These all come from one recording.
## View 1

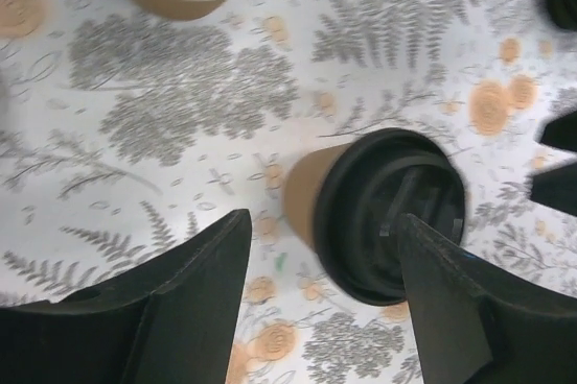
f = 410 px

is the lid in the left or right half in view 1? right
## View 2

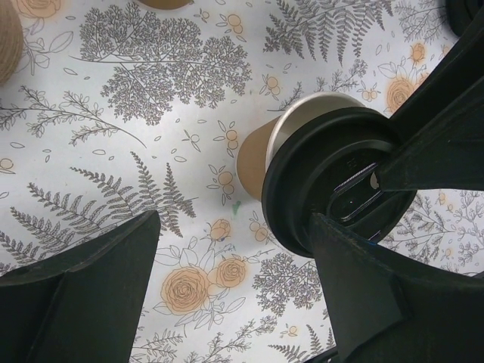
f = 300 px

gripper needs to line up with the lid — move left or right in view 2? right
